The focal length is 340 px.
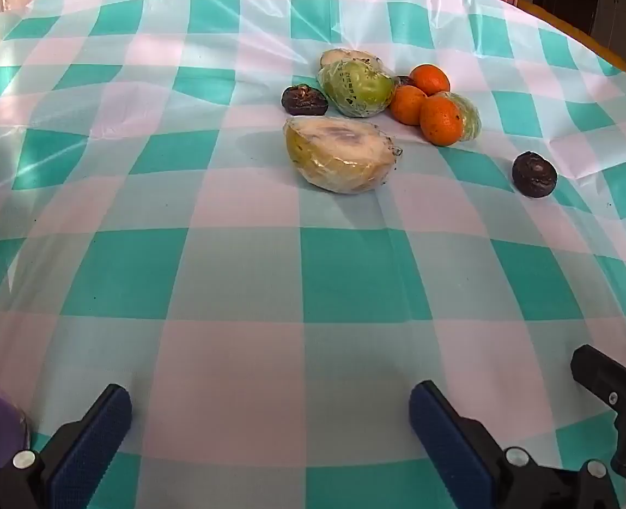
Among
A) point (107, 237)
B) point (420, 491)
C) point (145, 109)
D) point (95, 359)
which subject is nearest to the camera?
point (420, 491)

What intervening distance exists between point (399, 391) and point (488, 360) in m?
0.05

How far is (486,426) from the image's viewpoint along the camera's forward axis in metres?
0.11

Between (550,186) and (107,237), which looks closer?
(107,237)

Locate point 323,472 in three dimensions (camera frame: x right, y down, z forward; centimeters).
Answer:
(0.5, 7.1, 9.4)

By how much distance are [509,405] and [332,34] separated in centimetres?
37.5

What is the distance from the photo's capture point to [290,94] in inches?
10.44

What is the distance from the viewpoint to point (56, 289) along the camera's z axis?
13.2cm

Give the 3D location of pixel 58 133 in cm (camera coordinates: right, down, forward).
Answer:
(-19.7, -10.6, 19.9)

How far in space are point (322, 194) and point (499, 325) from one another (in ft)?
0.40

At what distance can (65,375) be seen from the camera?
0.10 meters

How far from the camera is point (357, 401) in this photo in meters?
0.11

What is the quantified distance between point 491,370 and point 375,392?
56 mm

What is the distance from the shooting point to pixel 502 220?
0.20m

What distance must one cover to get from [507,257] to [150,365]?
195mm

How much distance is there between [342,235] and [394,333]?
0.194ft

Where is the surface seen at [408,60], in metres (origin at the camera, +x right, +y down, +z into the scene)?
(0.114, -0.222, 0.326)

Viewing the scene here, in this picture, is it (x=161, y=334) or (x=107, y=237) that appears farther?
(x=107, y=237)

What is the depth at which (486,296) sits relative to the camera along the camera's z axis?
0.506 ft

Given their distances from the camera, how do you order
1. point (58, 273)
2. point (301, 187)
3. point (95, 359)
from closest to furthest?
point (95, 359) < point (58, 273) < point (301, 187)

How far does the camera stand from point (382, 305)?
14.4 cm

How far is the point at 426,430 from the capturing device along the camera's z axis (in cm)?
9.5

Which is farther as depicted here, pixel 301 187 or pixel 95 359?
pixel 301 187
